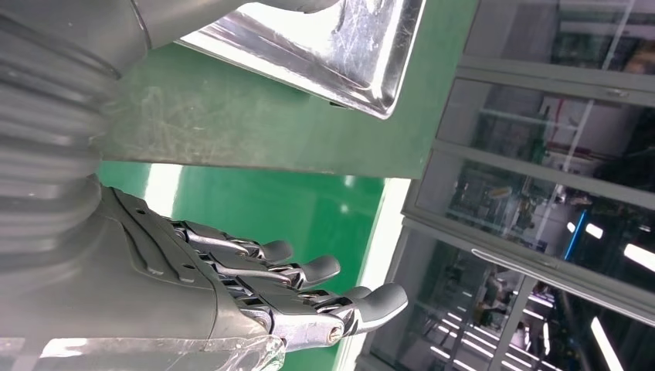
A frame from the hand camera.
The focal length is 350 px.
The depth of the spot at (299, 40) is 7.5 in.
